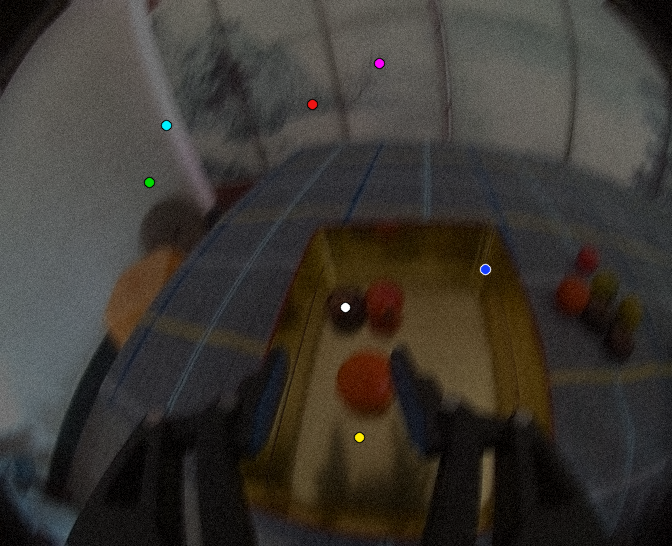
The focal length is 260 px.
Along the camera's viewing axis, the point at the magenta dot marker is 69cm out.
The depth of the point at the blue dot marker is 23cm.
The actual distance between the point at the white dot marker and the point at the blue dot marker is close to 15cm.
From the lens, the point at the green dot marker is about 114cm away.
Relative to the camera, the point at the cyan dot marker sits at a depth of 112cm.
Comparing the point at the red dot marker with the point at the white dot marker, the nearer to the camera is the point at the white dot marker.
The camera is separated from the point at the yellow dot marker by 16cm.
